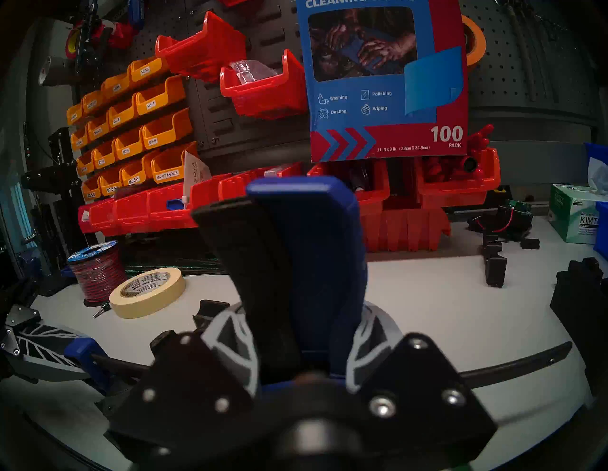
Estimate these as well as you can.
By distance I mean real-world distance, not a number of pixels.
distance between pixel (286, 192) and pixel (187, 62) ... 413 mm
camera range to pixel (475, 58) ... 294 mm
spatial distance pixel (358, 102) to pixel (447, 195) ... 157 mm
